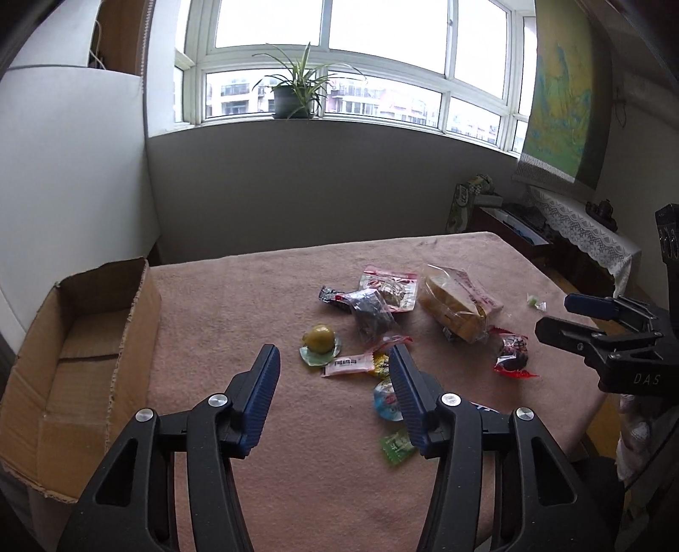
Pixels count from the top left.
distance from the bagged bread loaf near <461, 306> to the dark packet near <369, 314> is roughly 9.2 cm
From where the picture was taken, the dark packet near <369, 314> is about 25.6 cm away.
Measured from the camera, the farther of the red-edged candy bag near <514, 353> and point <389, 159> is point <389, 159>.
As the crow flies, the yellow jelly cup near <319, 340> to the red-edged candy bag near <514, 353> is 20.3 cm.
